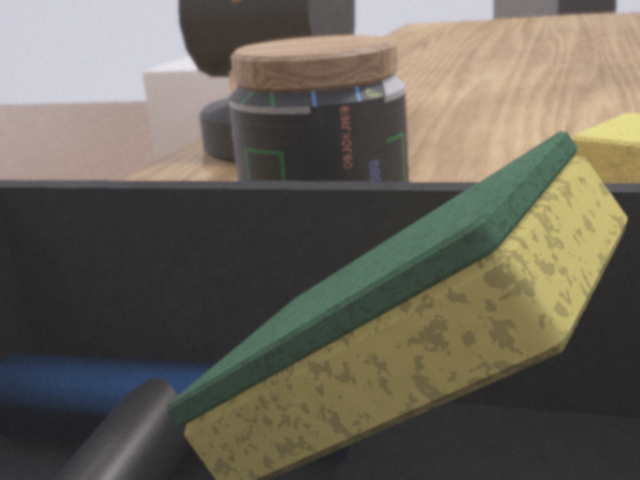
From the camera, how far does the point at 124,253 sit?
277 millimetres

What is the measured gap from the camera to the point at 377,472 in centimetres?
23.0

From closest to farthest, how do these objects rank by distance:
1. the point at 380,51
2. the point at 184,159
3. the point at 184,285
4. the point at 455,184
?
the point at 455,184 → the point at 184,285 → the point at 380,51 → the point at 184,159

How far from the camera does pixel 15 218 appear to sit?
285mm

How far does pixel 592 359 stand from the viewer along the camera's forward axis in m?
0.24

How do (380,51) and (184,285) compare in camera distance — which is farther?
(380,51)

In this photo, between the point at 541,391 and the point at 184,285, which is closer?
the point at 541,391

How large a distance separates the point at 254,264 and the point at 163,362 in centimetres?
4.4

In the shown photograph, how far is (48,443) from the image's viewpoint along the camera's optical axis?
257mm

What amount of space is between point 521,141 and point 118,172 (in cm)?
301.4

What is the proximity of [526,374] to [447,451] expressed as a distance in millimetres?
37

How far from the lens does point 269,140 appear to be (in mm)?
336

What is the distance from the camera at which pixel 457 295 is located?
13.6 cm

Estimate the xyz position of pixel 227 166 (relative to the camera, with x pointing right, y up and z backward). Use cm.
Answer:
(-6.8, 5.4, -59.5)

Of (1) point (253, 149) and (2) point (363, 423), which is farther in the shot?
(1) point (253, 149)

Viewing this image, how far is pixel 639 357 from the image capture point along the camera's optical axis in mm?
239

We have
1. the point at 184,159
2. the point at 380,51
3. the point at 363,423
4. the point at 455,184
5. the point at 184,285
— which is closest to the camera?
the point at 363,423

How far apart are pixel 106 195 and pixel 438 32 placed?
1184 mm

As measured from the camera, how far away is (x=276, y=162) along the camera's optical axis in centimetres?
33.8

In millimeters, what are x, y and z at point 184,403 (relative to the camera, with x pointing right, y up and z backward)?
(-30, -37, -181)

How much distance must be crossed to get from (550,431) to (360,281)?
0.12m

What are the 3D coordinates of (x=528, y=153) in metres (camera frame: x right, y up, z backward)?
(0.046, 0.019, -0.177)

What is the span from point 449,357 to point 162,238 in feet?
0.50
